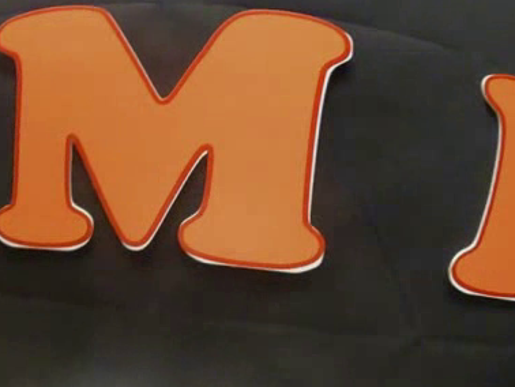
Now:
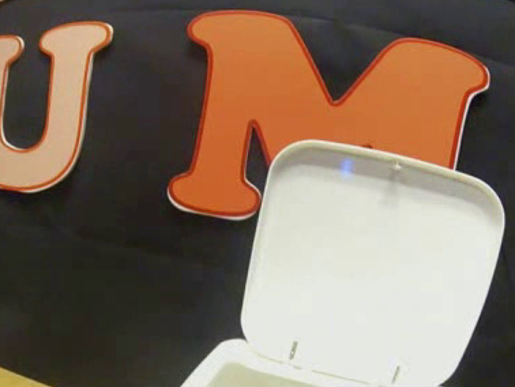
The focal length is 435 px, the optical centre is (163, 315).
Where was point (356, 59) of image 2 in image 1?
[186, 44]
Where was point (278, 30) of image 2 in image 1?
[94, 24]
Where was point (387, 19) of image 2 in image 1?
out of view
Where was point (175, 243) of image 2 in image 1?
[16, 281]
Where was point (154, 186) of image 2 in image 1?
out of view
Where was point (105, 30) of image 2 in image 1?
out of view
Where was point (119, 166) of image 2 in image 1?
out of view
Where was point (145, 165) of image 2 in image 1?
out of view
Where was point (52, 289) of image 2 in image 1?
out of view
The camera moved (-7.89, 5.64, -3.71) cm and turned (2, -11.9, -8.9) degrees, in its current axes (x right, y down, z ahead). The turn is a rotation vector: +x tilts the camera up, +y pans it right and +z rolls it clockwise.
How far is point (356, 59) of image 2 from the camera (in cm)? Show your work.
In image 1: (186, 44)
Lens distortion: too large to triangulate
Depth ≈ 36.8 cm
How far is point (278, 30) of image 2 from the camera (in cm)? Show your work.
In image 1: (94, 24)
Lens distortion: too large to triangulate
Depth ≈ 38.3 cm
